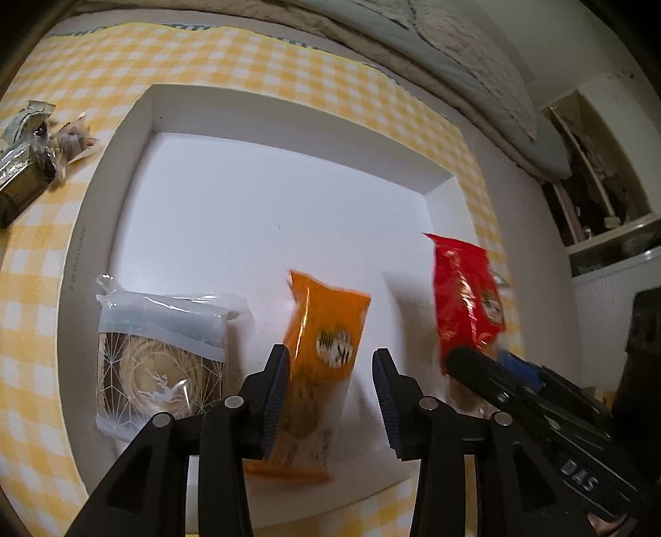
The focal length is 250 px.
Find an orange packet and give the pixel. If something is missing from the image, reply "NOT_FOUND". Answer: <326, 343>
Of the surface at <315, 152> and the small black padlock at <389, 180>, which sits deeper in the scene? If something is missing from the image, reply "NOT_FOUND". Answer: NOT_FOUND
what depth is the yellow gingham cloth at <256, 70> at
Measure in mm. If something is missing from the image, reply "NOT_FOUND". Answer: around 204 mm
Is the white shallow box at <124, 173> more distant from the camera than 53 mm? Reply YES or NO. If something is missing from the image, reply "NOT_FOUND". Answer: YES
